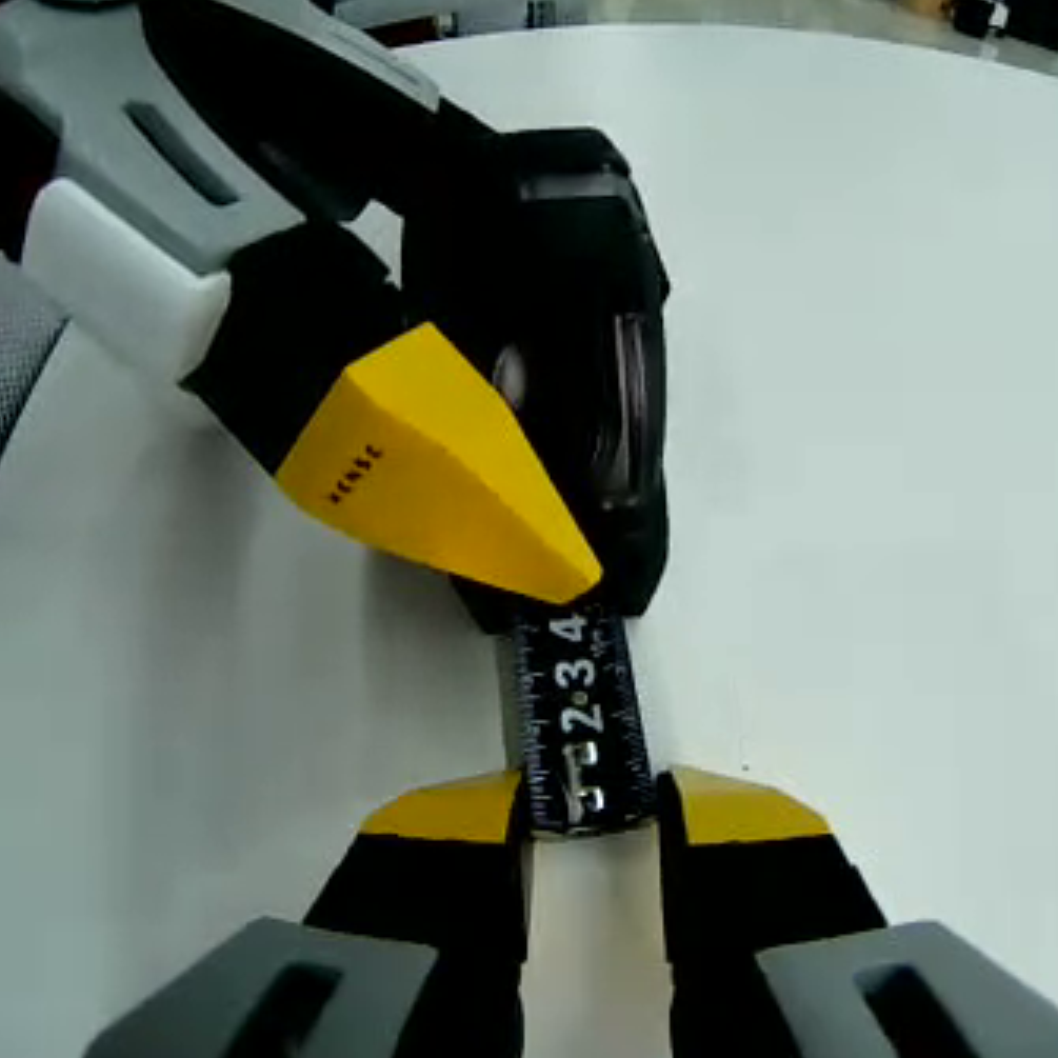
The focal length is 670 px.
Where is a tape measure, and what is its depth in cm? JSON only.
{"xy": [589, 772], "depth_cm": 11.1}
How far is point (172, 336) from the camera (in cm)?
7.8
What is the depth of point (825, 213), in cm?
25.1
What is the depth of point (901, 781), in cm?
11.9
